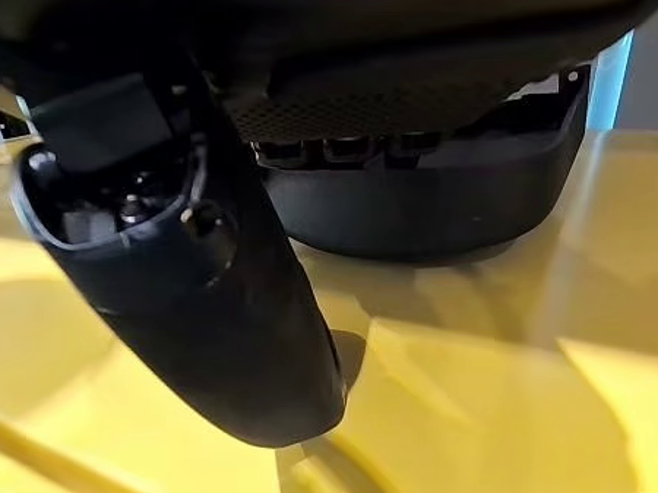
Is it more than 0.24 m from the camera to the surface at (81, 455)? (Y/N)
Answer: N
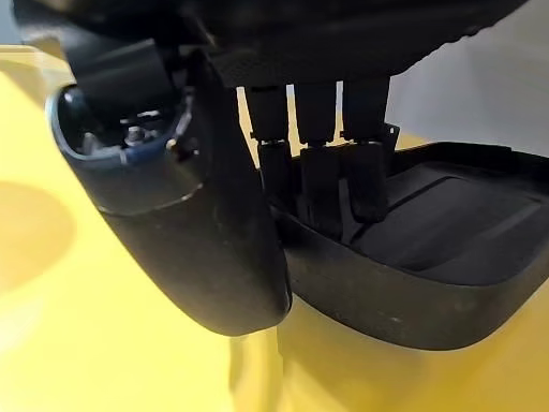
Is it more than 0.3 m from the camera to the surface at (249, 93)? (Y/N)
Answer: N
